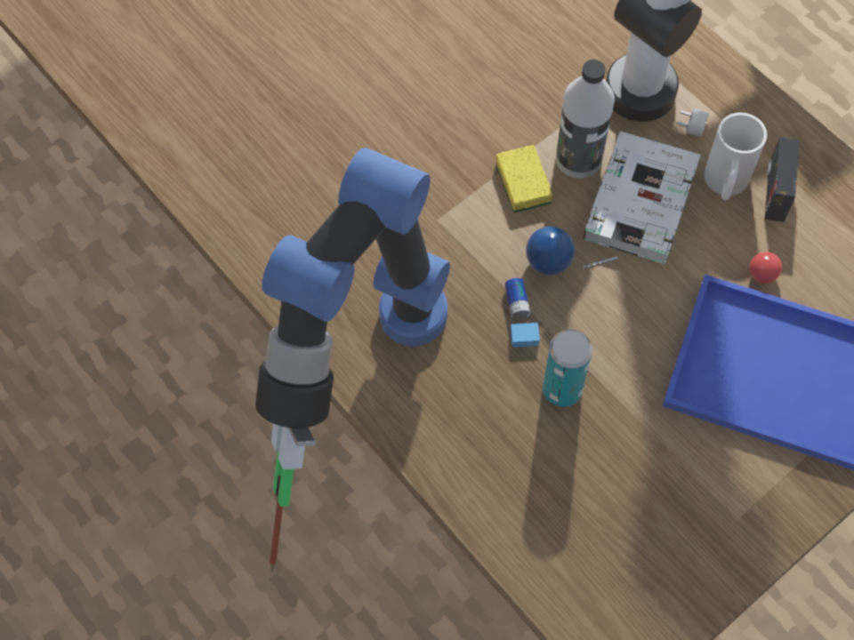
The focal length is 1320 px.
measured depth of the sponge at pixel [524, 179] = 1.9 metres
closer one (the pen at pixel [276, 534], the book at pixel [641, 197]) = the pen
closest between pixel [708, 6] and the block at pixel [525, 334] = the block at pixel [525, 334]
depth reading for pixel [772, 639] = 2.5 metres
